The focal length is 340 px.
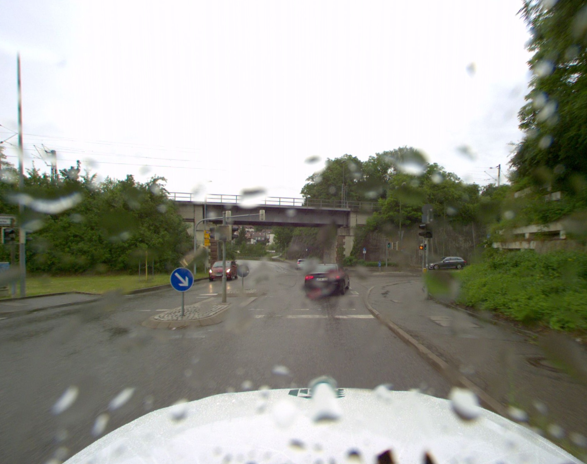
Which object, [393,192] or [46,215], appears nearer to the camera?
[46,215]

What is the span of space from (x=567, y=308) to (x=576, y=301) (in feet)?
0.85

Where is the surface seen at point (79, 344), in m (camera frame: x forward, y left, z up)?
(6.45, 4.02, -2.11)

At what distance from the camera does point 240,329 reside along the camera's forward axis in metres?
7.59

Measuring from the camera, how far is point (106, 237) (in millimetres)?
30207

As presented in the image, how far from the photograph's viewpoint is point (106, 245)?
3045 centimetres

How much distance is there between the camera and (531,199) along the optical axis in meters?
10.9

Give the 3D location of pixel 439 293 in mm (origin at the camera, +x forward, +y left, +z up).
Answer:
(12093, -5443, -2250)

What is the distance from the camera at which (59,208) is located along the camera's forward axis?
3398 cm

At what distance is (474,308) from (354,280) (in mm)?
15092

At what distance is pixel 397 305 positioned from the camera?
35.2 ft

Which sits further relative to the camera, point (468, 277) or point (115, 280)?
point (115, 280)

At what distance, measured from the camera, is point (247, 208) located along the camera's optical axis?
154ft

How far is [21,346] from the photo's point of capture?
644cm

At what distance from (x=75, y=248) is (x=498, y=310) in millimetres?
31243

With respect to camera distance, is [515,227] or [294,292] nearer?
[515,227]

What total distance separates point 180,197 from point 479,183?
1520 inches

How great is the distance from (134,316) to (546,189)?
14.6 meters

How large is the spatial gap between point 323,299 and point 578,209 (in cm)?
872

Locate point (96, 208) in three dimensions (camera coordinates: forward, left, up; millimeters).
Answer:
(35251, 19538, 2209)

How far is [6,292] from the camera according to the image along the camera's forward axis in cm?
1431

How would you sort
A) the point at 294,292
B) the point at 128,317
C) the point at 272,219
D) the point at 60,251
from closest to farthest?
1. the point at 128,317
2. the point at 294,292
3. the point at 60,251
4. the point at 272,219

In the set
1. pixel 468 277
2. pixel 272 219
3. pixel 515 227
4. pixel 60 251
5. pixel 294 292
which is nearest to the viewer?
pixel 468 277
